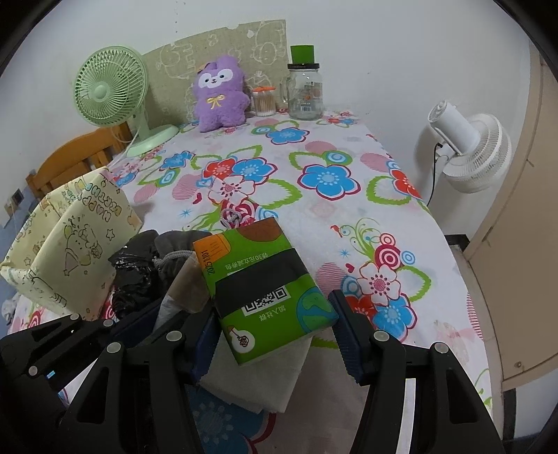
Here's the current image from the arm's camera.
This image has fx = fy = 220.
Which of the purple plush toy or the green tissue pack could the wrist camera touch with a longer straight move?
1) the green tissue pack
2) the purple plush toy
2) the purple plush toy
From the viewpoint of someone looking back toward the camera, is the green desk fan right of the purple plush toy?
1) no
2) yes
2) yes
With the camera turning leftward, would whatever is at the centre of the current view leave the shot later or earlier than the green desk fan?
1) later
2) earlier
2) earlier
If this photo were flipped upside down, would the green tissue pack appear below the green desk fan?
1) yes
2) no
2) no
